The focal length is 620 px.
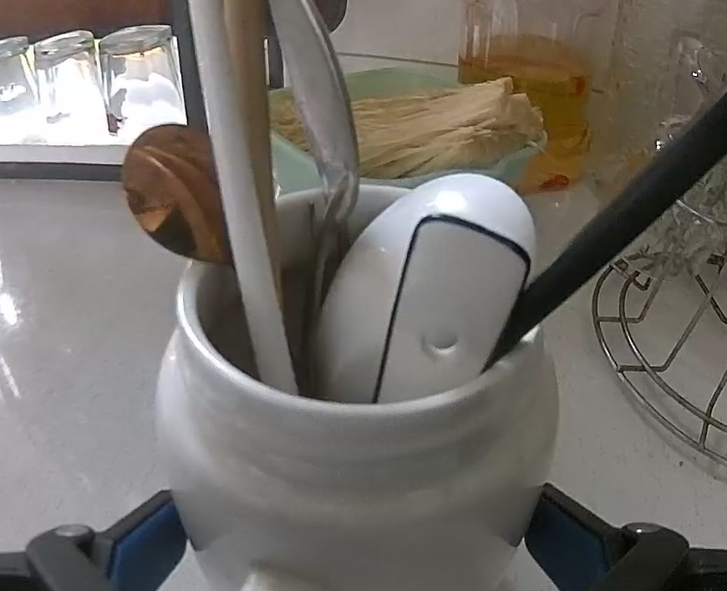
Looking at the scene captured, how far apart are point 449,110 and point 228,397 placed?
0.759ft

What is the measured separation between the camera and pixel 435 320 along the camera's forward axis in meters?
0.09

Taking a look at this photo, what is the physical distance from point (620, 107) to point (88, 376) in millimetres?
350

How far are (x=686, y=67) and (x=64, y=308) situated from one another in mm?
355

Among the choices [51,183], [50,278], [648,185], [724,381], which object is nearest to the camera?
[648,185]

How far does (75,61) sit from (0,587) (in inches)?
16.28

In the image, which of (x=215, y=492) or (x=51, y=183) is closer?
(x=215, y=492)

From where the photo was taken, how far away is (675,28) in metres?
0.34

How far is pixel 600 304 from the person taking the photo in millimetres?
299

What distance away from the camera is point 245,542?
0.300ft

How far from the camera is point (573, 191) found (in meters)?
0.39

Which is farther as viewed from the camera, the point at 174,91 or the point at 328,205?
the point at 174,91

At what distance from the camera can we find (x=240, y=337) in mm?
110

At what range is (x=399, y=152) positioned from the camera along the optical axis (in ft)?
0.95

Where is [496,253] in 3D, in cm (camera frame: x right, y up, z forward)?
(1.8, 0.6, 8.3)

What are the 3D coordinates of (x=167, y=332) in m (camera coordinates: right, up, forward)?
(-0.091, -0.016, 0.276)

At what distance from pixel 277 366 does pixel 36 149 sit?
0.39 m

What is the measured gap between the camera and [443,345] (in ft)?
0.29

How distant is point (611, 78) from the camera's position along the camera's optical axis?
35.9 centimetres

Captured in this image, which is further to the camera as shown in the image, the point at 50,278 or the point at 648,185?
the point at 50,278

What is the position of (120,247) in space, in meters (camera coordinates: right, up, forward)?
(-0.137, 0.029, 0.329)

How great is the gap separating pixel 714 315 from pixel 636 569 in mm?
269

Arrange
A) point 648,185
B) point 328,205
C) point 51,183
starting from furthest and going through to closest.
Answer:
point 51,183 → point 328,205 → point 648,185
